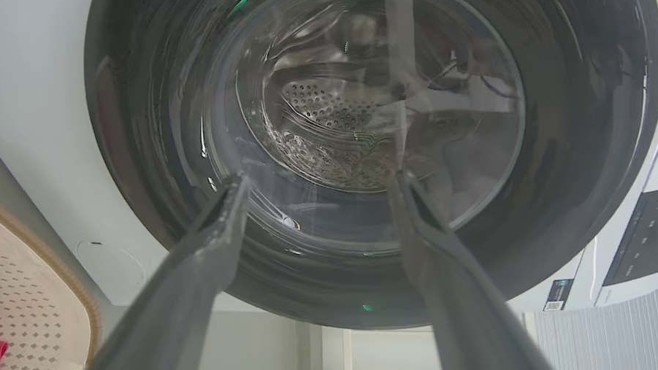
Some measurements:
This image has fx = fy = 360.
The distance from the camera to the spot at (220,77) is 13.5in.
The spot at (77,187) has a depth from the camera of 17.8in.
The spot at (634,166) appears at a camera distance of 11.5in.
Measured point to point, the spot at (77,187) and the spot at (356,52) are 15.3in apart.
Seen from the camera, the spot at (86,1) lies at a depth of 12.2in.
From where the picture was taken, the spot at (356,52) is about 13.8in away.
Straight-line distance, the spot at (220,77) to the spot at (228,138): 2.8in.
